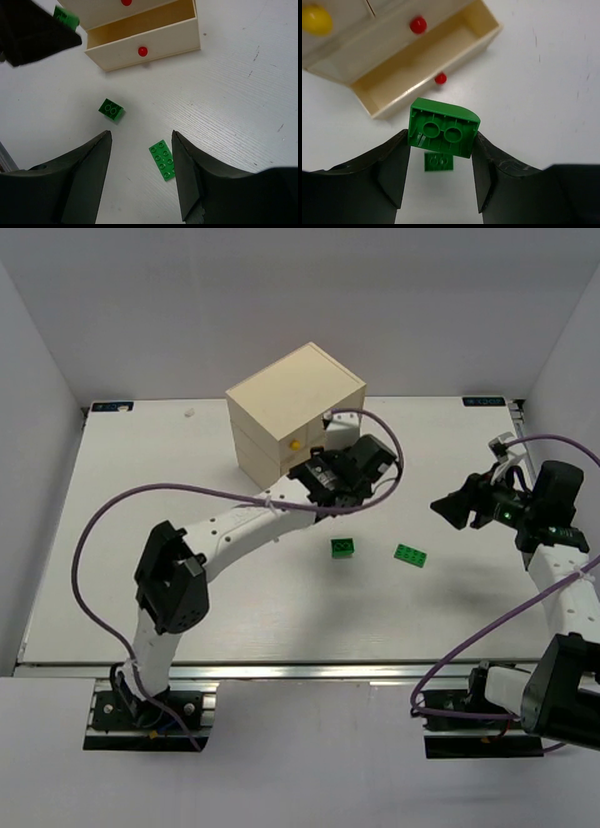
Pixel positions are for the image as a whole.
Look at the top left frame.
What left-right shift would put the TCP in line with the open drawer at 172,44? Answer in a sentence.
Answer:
Seen from the wrist camera, the open drawer at 172,44 is offset from the fingertips by 50 mm to the right.
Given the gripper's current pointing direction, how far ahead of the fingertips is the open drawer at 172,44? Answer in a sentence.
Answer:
Along the gripper's pointing direction, the open drawer at 172,44 lies ahead of the fingertips by 248 mm.
